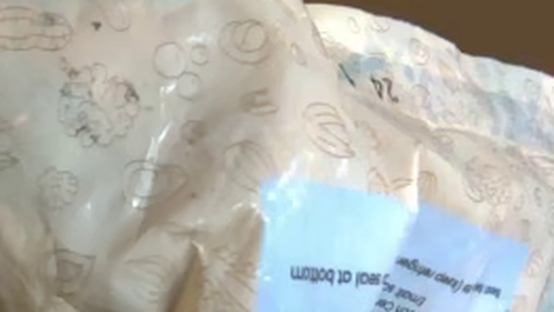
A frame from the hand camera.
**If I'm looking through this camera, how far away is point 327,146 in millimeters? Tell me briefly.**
91 millimeters, roughly.

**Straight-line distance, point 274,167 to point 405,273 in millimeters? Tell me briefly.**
Looks like 36 millimeters.

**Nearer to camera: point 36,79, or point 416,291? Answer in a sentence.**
Point 36,79 is the nearer one.

